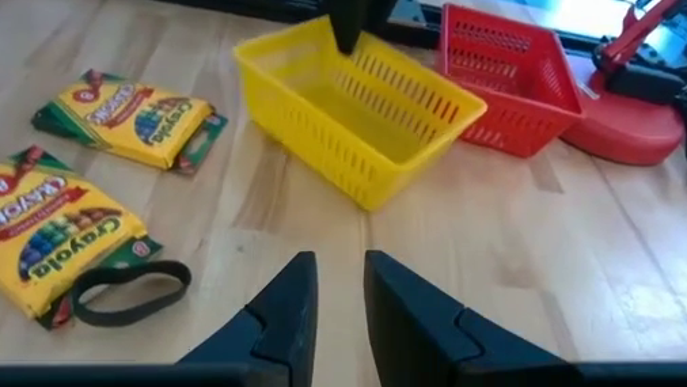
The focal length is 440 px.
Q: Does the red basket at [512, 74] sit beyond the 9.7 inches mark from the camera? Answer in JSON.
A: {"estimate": true}
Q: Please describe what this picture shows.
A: The picture shows a yellow basket, a red basket, two Crayola crayon boxes and a black band on a light wooden surface, with dark gripper fingers in the foreground.
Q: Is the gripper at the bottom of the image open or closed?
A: The gripper is open, with a visible gap between its two fingers.
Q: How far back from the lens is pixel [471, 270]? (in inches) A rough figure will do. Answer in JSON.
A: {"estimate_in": 11}
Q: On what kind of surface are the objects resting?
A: A light wooden tabletop.
